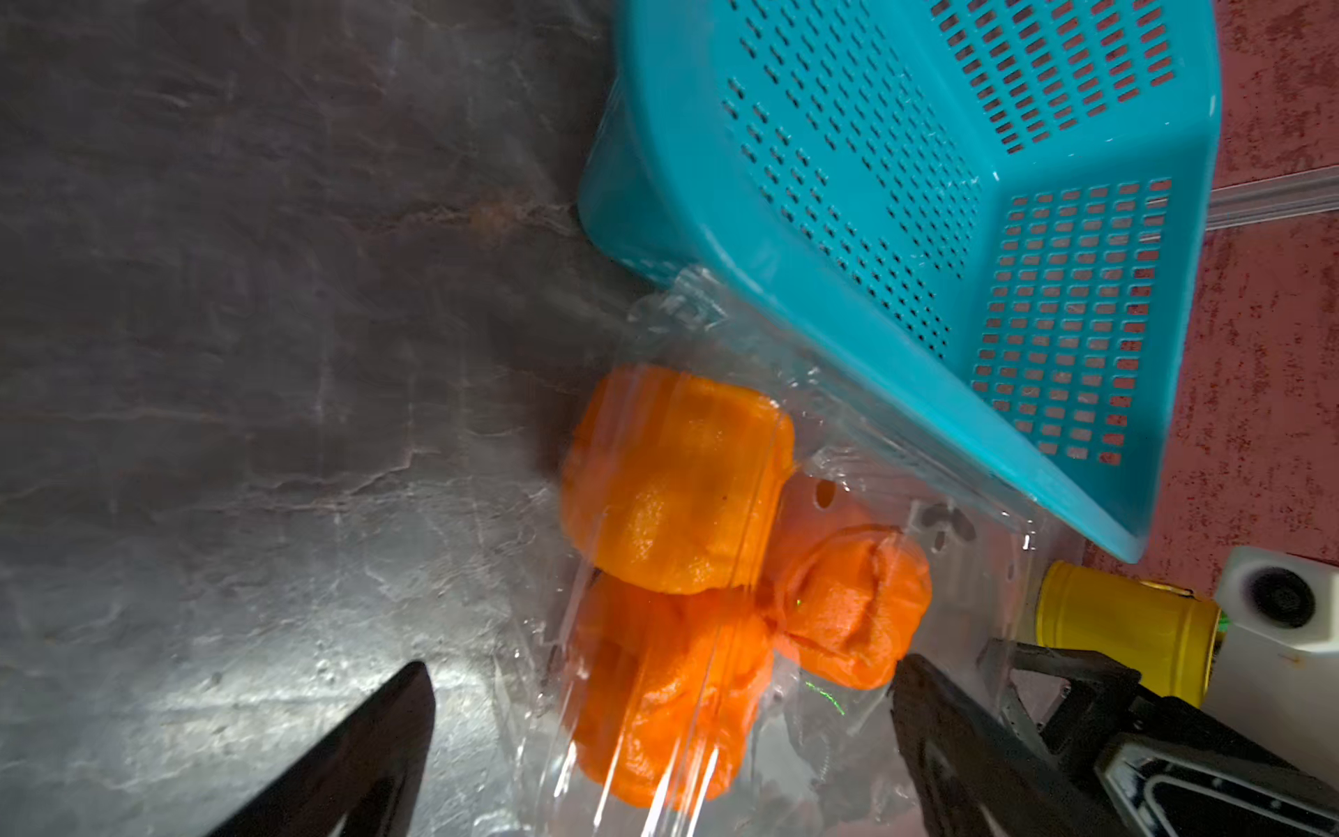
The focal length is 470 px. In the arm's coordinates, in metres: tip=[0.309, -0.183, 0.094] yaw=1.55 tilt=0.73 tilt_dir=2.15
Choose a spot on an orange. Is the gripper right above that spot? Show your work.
Orange: pixel (667, 658)
Going straight down, the gripper lands at: (522, 555)
Offset right in the picture ≈ 0.020 m
Offset up in the picture ≈ -0.015 m
Picture right, in the arm's axes = (cos(yaw), sin(yaw)) = (cos(1.55), sin(1.55)) = (0.021, 1.000)
Picture up, in the arm's axes = (-sin(yaw), cos(yaw)) = (-1.000, 0.021)
Move = offset right × picture right + offset up × picture up = 0.020 × (0.021, 1.000) + (-0.015) × (-1.000, 0.021) = (0.015, 0.020) m
Target = tip + move = (0.309, -0.183) + (0.015, 0.020) = (0.324, -0.163) m
Length of the move = √(0.015² + 0.020²) = 0.025 m
Lined up (within 0.02 m)? 0.025 ≥ 0.02, so no
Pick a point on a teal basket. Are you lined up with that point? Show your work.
Teal basket: pixel (936, 172)
Going straight down, the gripper lands at: (522, 555)
Offset right in the picture ≈ 0.259 m
Offset up in the picture ≈ 0.172 m
Picture right, in the arm's axes = (cos(yaw), sin(yaw)) = (cos(1.55), sin(1.55)) = (0.021, 1.000)
Picture up, in the arm's axes = (-sin(yaw), cos(yaw)) = (-1.000, 0.021)
Move = offset right × picture right + offset up × picture up = 0.259 × (0.021, 1.000) + 0.172 × (-1.000, 0.021) = (-0.167, 0.263) m
Target = tip + move = (0.309, -0.183) + (-0.167, 0.263) = (0.142, 0.080) m
Length of the move = √((-0.167)² + 0.263²) = 0.312 m
Lined up (within 0.02 m)? 0.312 ≥ 0.02, so no
